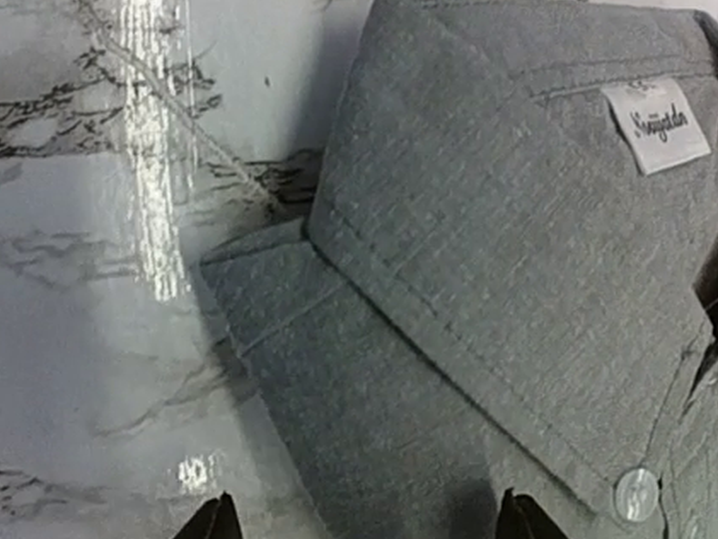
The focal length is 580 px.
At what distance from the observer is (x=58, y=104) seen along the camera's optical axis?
0.313 feet

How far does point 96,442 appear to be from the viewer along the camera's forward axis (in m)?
0.11

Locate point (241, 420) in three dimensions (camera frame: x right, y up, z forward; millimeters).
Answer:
(-26, -33, 123)

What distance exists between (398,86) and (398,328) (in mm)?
42

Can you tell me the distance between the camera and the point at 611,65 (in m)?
0.12

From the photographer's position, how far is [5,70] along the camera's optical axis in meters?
0.09

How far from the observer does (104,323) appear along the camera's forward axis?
106 millimetres

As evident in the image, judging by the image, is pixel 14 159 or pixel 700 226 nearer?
pixel 14 159

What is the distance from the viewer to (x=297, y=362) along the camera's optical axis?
0.324 feet

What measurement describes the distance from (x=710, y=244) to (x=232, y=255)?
0.11 meters

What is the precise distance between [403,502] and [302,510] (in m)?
0.04

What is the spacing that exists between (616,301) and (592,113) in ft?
0.13

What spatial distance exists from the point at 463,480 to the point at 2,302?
93mm

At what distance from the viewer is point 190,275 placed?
113 mm

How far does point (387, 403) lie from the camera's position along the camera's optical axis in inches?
3.91

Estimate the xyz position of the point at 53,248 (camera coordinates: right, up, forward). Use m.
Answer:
(-0.058, 0.003, 0.099)

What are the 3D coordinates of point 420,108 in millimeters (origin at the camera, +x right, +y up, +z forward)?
(11, 28, 97)

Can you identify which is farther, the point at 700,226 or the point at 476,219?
the point at 700,226

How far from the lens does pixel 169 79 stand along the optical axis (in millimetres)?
104

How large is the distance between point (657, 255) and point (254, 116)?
8.9 centimetres

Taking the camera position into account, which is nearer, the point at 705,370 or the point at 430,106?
the point at 430,106
